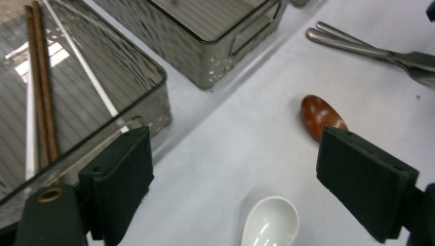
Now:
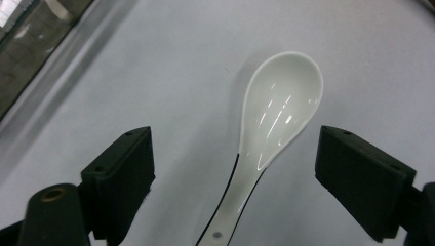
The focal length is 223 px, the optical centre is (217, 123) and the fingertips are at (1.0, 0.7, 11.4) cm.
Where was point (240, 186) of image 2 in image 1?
out of view
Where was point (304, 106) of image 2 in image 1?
[284, 237]
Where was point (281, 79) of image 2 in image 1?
[271, 215]
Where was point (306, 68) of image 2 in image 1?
[287, 210]
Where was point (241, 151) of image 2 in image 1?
out of view
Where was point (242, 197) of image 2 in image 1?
out of view
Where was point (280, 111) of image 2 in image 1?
[268, 238]
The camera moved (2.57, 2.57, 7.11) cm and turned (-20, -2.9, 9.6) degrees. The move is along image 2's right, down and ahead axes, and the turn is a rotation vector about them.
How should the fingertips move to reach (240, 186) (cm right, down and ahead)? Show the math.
In image 1: out of view, so can't triangulate
Depth by eye ≈ 13.1 cm
Right of the camera = (x − centre x) × depth / focal length = (240 − 217) × 13.1 / 223 = 1.4 cm
Down from the camera = (y − centre y) × depth / focal length = (186 − 123) × 13.1 / 223 = 3.7 cm
Offset = (right, down, depth) − fingertips = (1.4, 3.7, 13.1) − (1.0, 0.7, 11.4) = (0.4, 3.0, 1.7) cm
Would closing now pinch that exact spot? no
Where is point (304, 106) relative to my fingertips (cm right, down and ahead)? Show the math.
In image 1: (284, 237)
Lens distortion: small
Corrected for the turn = (284, 237) rotated by (20, 2.9, -9.6) degrees = (300, 140)
Shift in y = 140 − 106 = 34 px
Pixels from centre = 140 − 123 = 17 px
Depth = (focal length × move down − pixels from centre × move ahead) / shift = (223 × 2.57 − 17 × 7.11) / 34 = (573.11 − 120.87) / 34 = 452.24 / 34 = 13.3 cm
Right of the camera = (x − centre x) × depth / focal length = (304 − 217) × 13.3 / 223 = 5.2 cm
Down from the camera = (y − centre y) × depth / focal length = (106 − 123) × 13.3 / 223 = -1.0 cm
Offset = (right, down, depth) − fingertips = (5.2, -1.0, 13.3) − (1.0, 0.7, 11.4) = (4.2, -1.7, 1.9) cm
Would closing now pinch that exact spot? no
